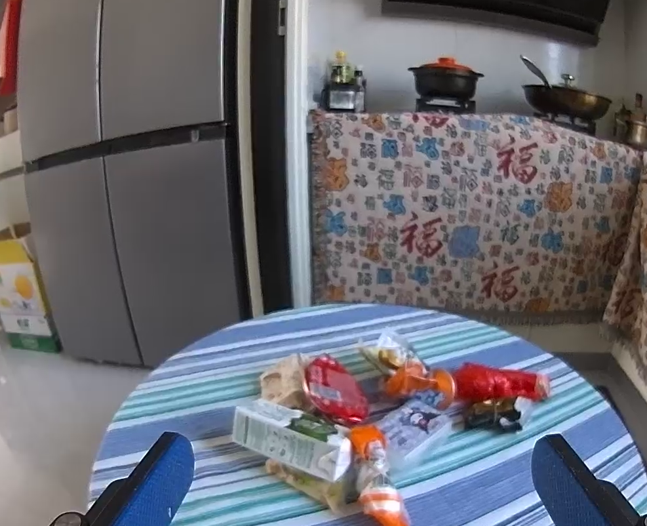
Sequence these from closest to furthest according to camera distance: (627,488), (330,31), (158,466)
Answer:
(158,466)
(627,488)
(330,31)

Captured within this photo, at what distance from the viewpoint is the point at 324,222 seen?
1.081 m

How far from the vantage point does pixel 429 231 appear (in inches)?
41.17

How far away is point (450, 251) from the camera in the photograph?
1056mm

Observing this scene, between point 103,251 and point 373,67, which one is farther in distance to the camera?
point 373,67

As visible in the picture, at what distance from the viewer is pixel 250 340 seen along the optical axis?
59.6cm

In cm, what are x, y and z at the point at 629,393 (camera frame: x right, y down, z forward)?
(99.1, 39.1, 97.1)

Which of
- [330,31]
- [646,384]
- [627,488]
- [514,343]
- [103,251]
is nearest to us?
[627,488]

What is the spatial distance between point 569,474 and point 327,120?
100.1 cm

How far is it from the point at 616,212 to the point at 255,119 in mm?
1022

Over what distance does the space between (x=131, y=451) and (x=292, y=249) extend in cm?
74.6

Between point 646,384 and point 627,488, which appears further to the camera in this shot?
point 646,384

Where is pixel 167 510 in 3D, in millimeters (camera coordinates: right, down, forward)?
(-44, 64, 86)

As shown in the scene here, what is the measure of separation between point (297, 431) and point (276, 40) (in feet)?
2.907

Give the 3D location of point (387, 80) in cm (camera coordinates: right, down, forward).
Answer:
(23.2, -72.3, 145.4)

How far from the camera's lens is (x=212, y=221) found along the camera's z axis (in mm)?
1066

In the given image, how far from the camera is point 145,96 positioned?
0.972 m

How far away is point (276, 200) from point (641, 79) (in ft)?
4.859

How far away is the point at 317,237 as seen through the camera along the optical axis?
109.8 centimetres

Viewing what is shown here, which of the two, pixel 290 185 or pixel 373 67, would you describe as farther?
pixel 373 67

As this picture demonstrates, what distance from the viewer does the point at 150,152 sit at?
1.019 m

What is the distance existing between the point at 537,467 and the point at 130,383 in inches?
57.52

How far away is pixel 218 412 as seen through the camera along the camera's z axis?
1.444 feet
